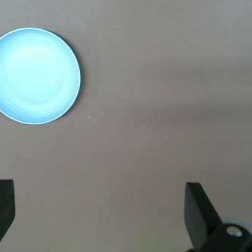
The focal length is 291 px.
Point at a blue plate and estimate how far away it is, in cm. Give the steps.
Position in the image: (32, 75)
Endpoints: (32, 28), (32, 123)
Apparent span = 123 - 28 = 95 px
True span ≈ 19.9 cm
Distance = focal length × true span / apparent span = 291 × 19.9 / 95 = 61.0 cm
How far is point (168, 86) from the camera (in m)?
0.622
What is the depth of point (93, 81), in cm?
61.8
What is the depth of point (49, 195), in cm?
66.2
